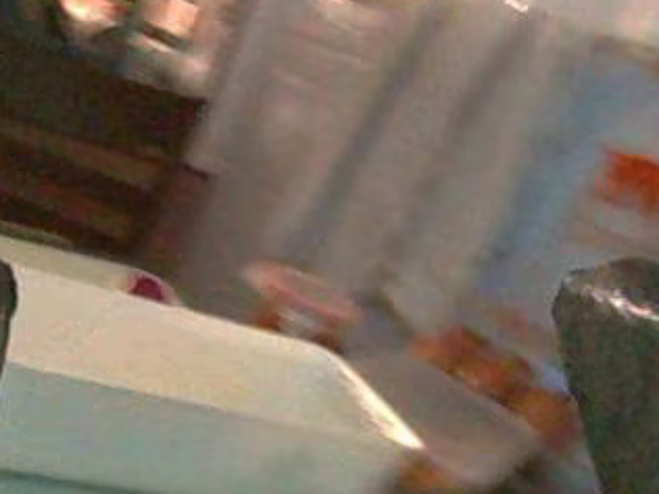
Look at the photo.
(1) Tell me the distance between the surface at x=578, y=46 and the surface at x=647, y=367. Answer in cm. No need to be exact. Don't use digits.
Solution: Eighty-two centimetres
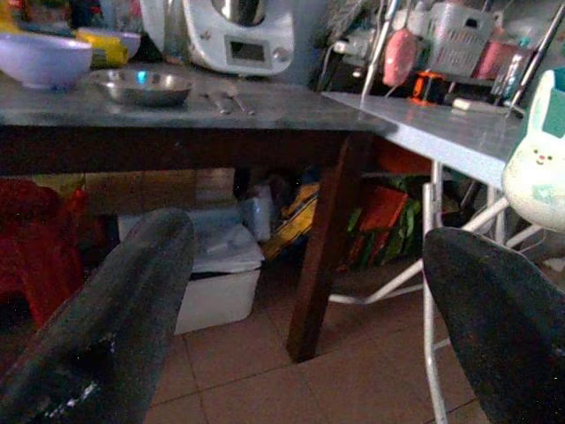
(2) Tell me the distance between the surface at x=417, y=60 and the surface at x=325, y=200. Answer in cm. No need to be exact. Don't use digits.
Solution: Sixty-three centimetres
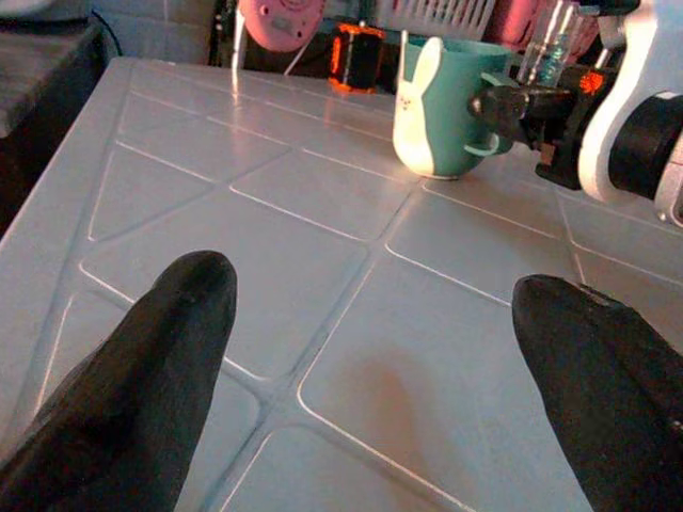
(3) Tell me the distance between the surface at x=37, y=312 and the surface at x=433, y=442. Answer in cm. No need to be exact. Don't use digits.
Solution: Fourteen centimetres
